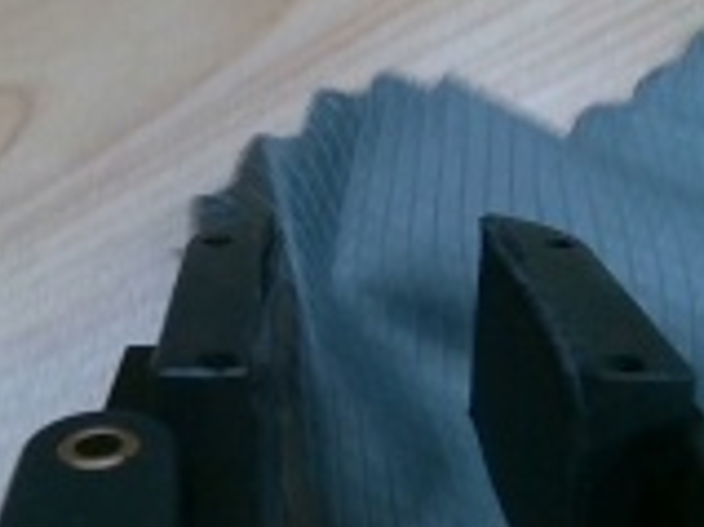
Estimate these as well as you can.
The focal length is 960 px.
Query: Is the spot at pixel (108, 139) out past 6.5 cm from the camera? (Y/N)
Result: Y.
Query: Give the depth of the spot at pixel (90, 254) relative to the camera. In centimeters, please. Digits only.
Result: 13.8
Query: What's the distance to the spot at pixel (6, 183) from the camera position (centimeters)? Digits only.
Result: 14.2
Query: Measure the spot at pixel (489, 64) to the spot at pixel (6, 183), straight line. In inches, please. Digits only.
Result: 3.2
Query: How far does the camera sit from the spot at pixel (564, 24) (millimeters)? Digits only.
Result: 168
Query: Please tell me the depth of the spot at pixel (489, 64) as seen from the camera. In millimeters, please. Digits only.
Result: 162
